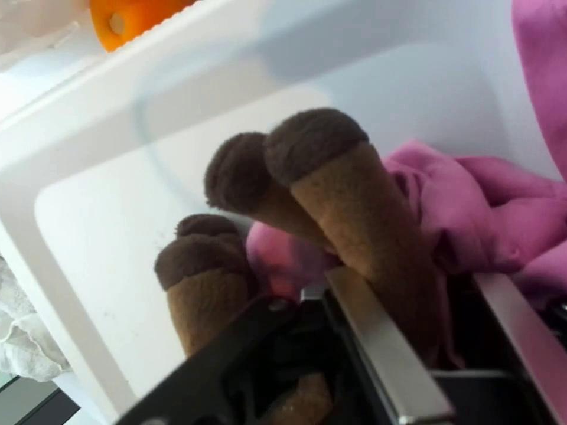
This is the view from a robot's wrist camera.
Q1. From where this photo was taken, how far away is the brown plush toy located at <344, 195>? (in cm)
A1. 11.0 cm

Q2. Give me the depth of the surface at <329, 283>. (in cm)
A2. 11.8 cm

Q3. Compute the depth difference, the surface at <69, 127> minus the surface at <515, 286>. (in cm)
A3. 10.4 cm

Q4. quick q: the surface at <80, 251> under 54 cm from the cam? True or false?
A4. true

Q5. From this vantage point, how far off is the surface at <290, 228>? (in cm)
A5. 13.1 cm

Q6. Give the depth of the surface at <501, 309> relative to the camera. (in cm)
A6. 10.8 cm

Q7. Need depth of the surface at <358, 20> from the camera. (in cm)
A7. 14.4 cm

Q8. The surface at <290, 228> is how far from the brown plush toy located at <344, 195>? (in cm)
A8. 2.7 cm

